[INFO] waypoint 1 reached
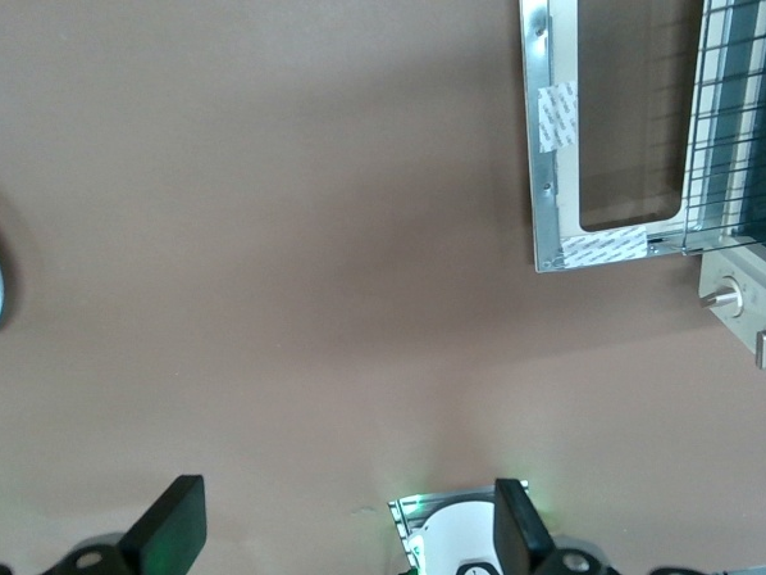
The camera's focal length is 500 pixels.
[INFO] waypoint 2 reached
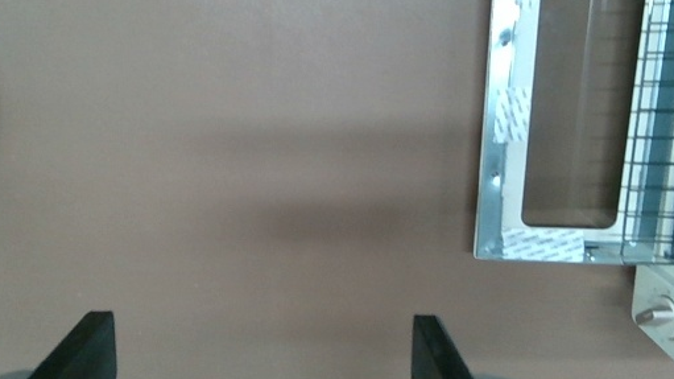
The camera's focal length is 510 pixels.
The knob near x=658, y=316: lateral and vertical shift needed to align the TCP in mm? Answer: Translate 312 millimeters right and 132 millimeters down.
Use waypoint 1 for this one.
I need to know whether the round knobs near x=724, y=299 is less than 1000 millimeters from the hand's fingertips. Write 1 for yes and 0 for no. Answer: 1
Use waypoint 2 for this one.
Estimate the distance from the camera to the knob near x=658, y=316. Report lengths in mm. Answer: Roughly 432 millimeters from the viewpoint.
